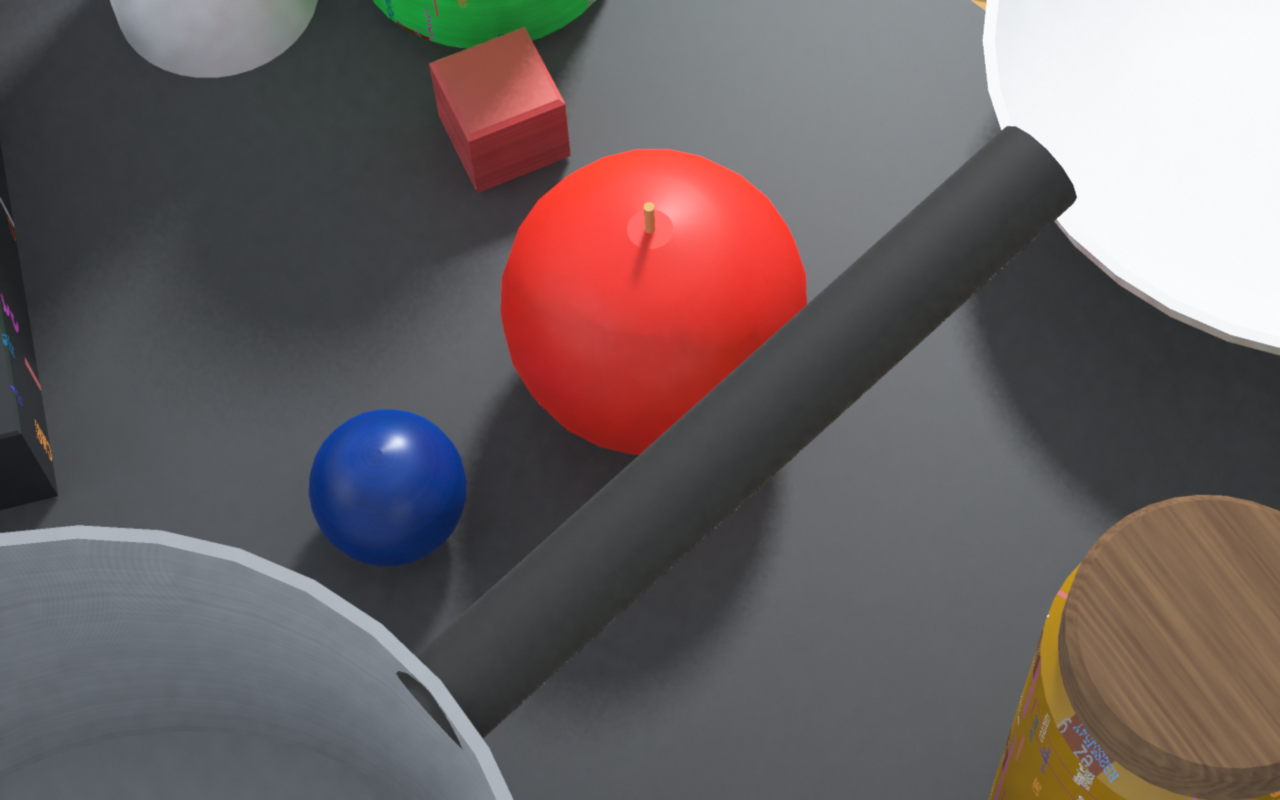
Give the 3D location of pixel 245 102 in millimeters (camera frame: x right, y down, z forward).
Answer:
(-113, -85, 681)

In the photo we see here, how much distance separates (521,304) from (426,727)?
124 millimetres

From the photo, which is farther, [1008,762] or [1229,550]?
[1008,762]

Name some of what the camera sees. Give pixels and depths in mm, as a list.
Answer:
- ball (387,487): 582 mm

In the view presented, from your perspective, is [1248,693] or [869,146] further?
[869,146]

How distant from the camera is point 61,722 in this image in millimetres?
574

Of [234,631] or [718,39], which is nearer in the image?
[234,631]

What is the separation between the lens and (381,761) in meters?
0.564

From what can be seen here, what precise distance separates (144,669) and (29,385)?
10.4cm

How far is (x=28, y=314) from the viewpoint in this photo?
65.0cm

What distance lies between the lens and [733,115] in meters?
0.674

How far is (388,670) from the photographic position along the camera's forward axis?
493 millimetres

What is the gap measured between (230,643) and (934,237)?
182 mm

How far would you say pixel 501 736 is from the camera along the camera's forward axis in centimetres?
59.1

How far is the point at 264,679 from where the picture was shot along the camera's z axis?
1.803 feet

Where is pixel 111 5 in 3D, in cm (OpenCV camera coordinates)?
(-15.5, -11.6, 69.8)

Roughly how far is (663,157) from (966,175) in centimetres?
11.4

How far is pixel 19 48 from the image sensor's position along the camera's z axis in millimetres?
692
